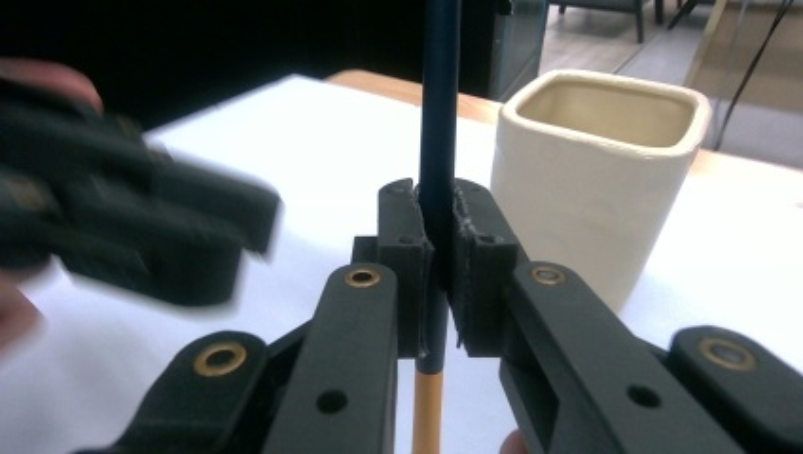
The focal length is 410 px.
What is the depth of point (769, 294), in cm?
23.6
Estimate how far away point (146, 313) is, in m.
0.25
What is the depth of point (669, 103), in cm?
20.4
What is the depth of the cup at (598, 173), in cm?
17.1
